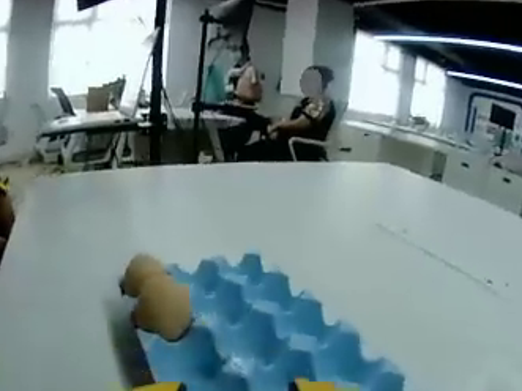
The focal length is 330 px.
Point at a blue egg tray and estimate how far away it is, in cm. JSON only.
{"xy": [256, 336], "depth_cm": 23.4}
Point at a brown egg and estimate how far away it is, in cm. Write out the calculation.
Pixel: (144, 265)
Opposite edges: (121, 288), (157, 258)
Span in pixels = √((157 − 121)² + (288 − 258)²) = 47 px
Physical span ≈ 3.9 cm
Depth = focal length × physical span / span in pixels = 330 × 3.9 / 47 = 27.4 cm
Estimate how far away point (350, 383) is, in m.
0.19
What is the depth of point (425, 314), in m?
0.32
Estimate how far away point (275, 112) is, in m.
4.98
